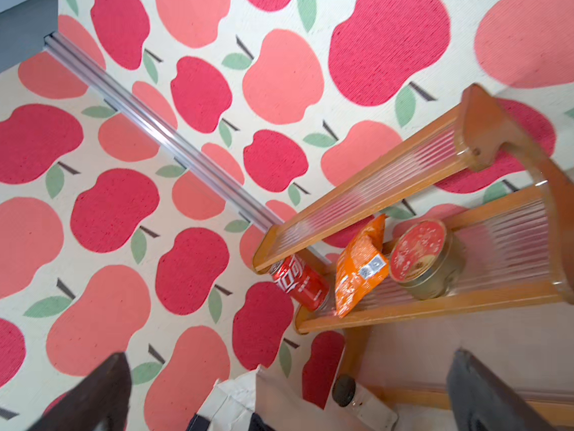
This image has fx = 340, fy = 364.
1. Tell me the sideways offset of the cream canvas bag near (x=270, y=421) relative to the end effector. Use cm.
2.3 cm to the left
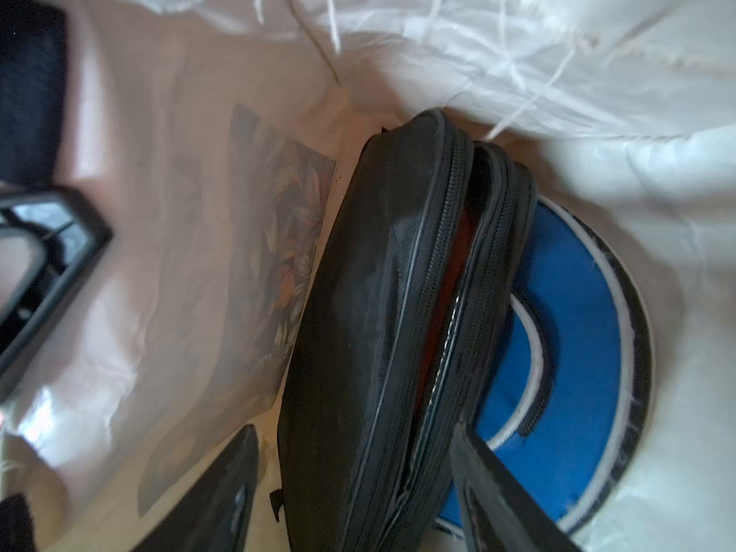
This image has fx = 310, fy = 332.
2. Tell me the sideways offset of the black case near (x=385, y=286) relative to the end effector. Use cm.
1.6 cm to the right
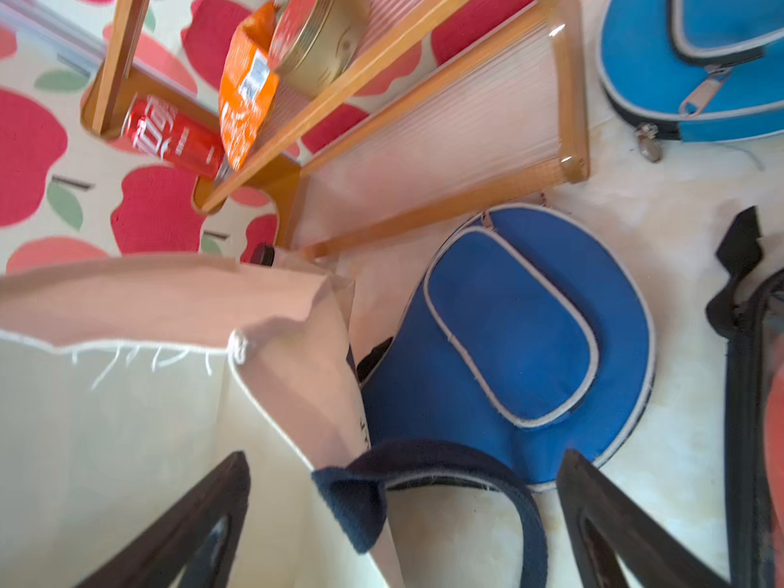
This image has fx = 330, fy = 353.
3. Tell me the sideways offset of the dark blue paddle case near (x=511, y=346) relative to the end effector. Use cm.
7.7 cm to the right
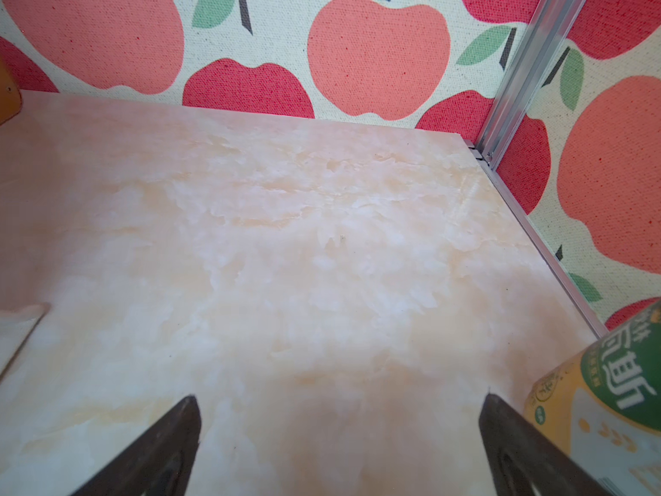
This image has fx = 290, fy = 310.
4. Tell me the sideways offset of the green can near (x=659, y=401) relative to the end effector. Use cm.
11.4 cm to the right
